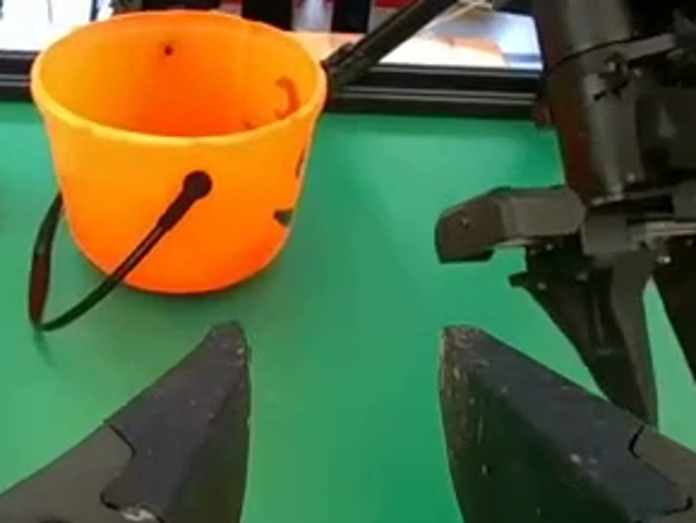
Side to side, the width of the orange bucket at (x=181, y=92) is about fifteen centimetres.
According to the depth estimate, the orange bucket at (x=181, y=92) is fifty-seven centimetres from the camera.
